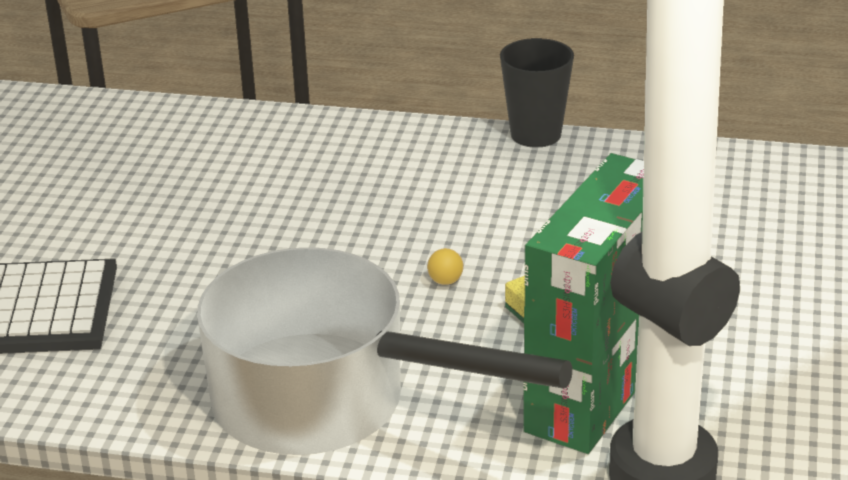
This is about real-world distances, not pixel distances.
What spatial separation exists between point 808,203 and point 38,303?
2.497 ft

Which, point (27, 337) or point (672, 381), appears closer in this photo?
point (672, 381)

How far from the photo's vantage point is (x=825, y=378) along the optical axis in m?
1.480

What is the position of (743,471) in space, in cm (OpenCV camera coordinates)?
(25.9, 18.8, 138.3)

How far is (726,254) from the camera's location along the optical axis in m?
1.642

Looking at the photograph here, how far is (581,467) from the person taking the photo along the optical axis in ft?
4.567

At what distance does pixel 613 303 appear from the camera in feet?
4.457

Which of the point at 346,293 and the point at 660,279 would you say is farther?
the point at 346,293

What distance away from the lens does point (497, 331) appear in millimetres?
1549

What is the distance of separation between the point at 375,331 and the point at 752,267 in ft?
1.236

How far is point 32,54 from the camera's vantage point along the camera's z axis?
3.848 meters

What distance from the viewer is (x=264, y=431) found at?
4.613ft

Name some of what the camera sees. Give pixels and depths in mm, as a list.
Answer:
- box (583, 307): 1326 mm
- cup (536, 89): 1770 mm

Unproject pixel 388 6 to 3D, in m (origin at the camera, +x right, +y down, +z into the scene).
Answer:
(-0.083, -0.548, 4.005)

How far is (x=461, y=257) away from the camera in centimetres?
165.0

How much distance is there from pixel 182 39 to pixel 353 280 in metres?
2.488

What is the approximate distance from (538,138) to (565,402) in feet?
1.597

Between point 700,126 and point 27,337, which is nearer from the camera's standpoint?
point 700,126
